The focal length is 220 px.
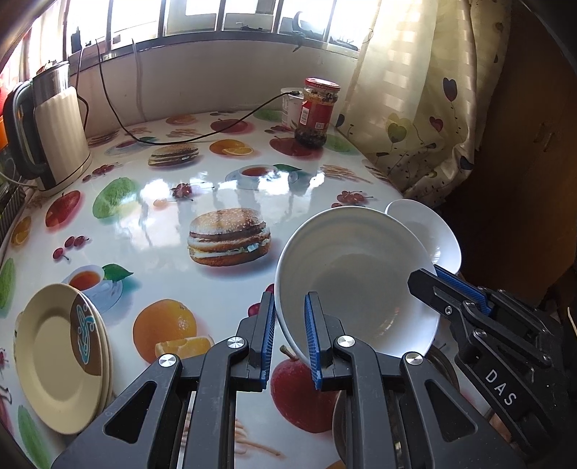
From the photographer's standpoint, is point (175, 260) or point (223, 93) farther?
point (223, 93)

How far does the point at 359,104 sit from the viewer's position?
0.48m

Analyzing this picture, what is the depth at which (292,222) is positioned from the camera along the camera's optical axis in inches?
10.86

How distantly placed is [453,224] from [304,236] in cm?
97.0

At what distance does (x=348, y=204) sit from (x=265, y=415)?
0.28 meters

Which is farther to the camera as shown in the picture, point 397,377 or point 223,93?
point 223,93

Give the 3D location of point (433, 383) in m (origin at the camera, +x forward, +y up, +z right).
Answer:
(0.049, -0.048, 0.048)

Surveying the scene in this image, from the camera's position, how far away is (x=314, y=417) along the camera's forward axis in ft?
0.45

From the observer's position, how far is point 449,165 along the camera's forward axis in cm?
47.1

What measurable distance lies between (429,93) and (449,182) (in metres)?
0.26

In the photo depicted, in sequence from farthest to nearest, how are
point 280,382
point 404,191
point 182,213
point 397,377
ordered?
point 404,191, point 182,213, point 280,382, point 397,377

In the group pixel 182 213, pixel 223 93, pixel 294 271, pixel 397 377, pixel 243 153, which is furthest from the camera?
pixel 223 93

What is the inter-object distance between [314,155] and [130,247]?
34.0 centimetres

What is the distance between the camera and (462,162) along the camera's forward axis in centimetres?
44.8

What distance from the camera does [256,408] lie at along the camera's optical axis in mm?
138

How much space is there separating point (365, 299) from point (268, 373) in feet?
0.32

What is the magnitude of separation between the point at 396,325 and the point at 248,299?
13.2 cm

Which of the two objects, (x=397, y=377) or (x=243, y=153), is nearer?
(x=397, y=377)

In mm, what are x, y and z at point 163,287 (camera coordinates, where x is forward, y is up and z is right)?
(191, -51, -123)

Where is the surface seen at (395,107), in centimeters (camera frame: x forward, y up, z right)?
(42.9, 30.6, 25.5)

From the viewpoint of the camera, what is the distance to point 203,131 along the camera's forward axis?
1.359 ft

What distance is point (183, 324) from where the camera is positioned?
173 mm

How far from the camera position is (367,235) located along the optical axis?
0.500 feet
